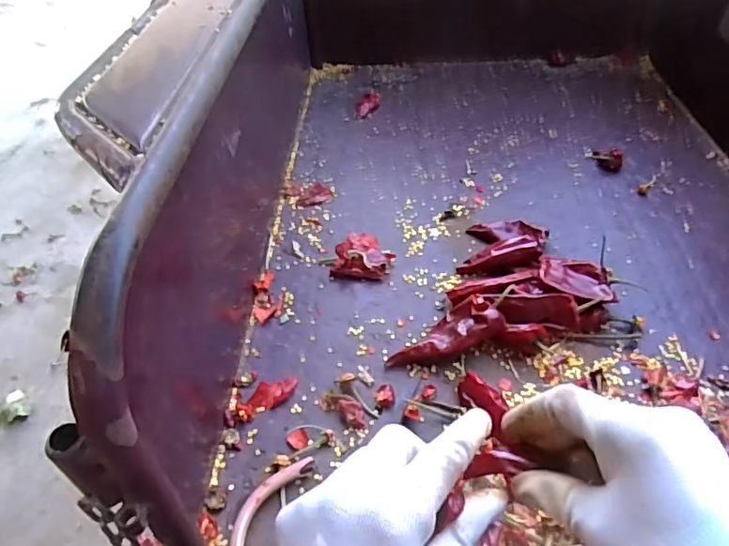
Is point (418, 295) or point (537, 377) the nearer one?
point (537, 377)

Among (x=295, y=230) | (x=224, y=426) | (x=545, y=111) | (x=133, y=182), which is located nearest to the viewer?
(x=133, y=182)

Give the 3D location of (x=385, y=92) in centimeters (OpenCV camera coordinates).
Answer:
(3.2, -27.1, 80.5)

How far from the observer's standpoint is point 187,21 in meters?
0.430

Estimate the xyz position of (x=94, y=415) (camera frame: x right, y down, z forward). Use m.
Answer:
(-0.112, 0.059, 0.222)

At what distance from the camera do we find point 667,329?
0.466 metres

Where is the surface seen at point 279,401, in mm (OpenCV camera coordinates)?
(-68, 103, 428)

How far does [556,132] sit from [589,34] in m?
0.256

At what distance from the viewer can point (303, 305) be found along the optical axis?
19.88 inches

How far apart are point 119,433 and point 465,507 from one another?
0.551 feet

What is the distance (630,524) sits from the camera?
0.232m

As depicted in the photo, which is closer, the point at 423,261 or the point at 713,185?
the point at 423,261

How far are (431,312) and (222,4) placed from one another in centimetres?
32.1

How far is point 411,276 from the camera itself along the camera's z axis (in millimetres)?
526

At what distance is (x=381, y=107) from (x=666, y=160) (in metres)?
0.375

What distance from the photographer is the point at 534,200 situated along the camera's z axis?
1.977 feet

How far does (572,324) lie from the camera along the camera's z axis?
449mm

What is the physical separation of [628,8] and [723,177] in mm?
333

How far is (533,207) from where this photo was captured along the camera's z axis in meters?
0.593

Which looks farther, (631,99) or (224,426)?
(631,99)

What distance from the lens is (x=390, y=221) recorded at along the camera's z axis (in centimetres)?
59.0

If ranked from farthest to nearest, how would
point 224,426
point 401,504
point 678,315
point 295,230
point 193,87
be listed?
1. point 295,230
2. point 678,315
3. point 224,426
4. point 193,87
5. point 401,504

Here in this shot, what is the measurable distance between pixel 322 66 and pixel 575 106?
39.7cm
